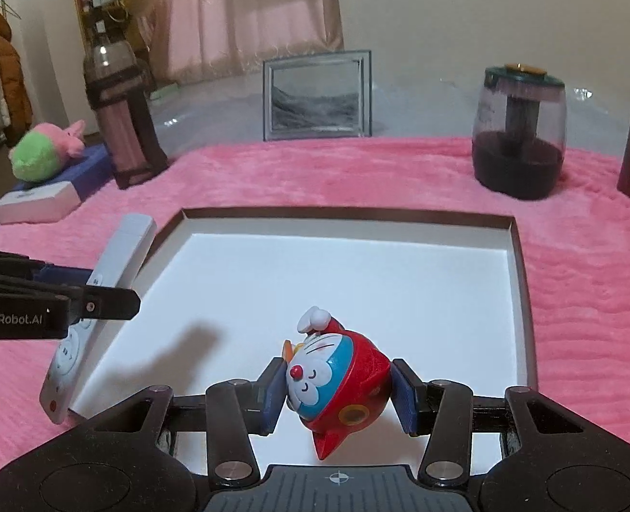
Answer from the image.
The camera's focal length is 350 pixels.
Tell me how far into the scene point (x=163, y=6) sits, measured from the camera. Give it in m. 1.643
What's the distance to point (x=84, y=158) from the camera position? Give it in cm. 69.9
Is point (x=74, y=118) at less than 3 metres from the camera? Yes.
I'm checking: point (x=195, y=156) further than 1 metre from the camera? No.
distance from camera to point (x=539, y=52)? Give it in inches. 33.5
